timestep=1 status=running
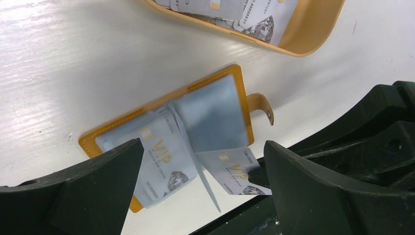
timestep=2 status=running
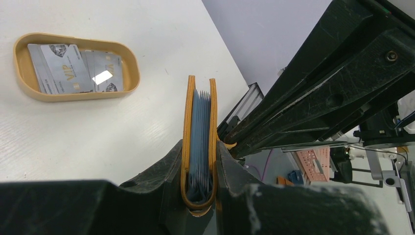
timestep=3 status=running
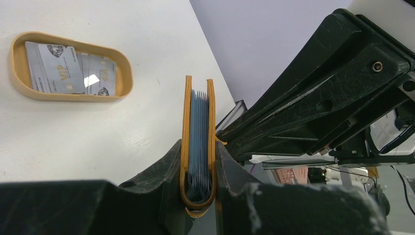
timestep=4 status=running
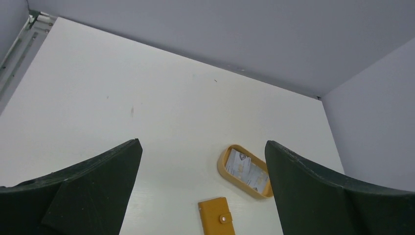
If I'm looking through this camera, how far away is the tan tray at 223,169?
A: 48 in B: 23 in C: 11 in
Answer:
B: 23 in
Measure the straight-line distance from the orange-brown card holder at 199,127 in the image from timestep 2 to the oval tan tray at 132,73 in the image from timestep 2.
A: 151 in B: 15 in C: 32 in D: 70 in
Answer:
B: 15 in
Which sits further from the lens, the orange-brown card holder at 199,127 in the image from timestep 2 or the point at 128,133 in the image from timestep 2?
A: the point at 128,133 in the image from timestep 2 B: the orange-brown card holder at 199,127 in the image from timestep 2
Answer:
A: the point at 128,133 in the image from timestep 2
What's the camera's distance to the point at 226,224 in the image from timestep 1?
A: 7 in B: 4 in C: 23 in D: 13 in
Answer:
D: 13 in
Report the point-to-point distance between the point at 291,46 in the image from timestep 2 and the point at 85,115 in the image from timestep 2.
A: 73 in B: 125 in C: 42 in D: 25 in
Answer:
D: 25 in
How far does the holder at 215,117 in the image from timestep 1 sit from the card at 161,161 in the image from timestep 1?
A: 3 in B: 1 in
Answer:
A: 3 in
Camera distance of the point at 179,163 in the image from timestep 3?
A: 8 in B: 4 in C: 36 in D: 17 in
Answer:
B: 4 in
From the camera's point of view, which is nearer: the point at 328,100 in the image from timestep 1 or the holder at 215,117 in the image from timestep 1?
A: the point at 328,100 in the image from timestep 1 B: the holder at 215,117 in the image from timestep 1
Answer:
B: the holder at 215,117 in the image from timestep 1
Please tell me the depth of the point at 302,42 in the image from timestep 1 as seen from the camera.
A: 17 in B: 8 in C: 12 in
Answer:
B: 8 in
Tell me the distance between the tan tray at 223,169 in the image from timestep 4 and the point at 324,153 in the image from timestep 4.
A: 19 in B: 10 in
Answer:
A: 19 in
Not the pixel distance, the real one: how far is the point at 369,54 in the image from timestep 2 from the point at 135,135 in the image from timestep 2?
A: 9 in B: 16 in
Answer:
B: 16 in
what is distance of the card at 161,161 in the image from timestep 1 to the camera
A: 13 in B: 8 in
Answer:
B: 8 in
